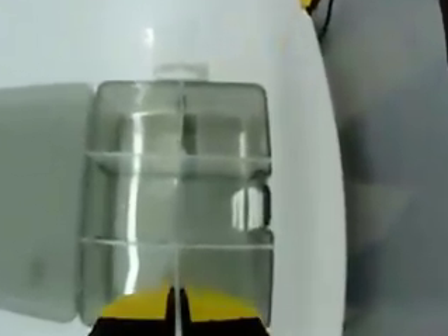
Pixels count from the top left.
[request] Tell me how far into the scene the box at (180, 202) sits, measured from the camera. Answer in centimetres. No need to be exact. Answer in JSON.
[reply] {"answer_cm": 22}
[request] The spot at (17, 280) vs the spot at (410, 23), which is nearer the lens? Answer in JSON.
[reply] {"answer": "spot at (17, 280)"}
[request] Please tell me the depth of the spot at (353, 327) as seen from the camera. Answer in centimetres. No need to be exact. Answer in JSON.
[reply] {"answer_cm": 23}
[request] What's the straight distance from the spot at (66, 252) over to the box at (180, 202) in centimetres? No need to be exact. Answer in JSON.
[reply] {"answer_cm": 9}
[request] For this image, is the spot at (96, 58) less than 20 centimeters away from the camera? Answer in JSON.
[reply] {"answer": false}
